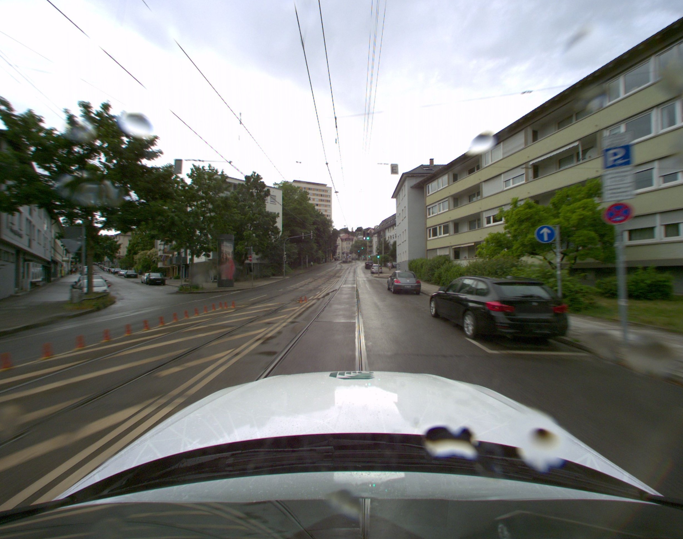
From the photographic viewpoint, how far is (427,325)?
7.35 m

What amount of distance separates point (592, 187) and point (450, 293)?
13058mm

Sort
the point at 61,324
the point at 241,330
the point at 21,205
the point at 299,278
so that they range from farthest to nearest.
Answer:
the point at 299,278, the point at 21,205, the point at 61,324, the point at 241,330

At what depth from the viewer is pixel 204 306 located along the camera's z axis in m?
13.1

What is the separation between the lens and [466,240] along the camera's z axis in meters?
27.1

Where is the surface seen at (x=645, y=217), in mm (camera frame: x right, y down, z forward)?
(16283, -2741, 14065)

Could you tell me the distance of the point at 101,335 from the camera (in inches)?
283

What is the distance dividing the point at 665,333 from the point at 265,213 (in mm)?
33598

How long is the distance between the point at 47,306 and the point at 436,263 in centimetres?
2538

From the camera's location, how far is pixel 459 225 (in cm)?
2979

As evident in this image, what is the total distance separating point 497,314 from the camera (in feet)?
17.4

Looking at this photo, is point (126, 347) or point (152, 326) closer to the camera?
point (126, 347)

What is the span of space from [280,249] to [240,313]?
107ft

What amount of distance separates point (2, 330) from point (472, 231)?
97.1ft

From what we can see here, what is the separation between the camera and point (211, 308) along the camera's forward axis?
11.9 metres

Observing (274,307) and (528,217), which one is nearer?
(274,307)

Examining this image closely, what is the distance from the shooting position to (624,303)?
31.9 feet

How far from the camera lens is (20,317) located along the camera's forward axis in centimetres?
1015

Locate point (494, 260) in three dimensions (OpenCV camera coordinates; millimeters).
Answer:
(7452, -430, 12945)

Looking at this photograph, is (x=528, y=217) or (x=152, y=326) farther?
(x=528, y=217)

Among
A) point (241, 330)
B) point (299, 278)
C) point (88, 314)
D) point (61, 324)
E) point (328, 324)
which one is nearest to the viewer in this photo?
point (241, 330)

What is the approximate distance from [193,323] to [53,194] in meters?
12.3

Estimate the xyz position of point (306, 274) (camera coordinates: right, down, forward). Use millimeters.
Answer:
(-5744, 763, 44968)
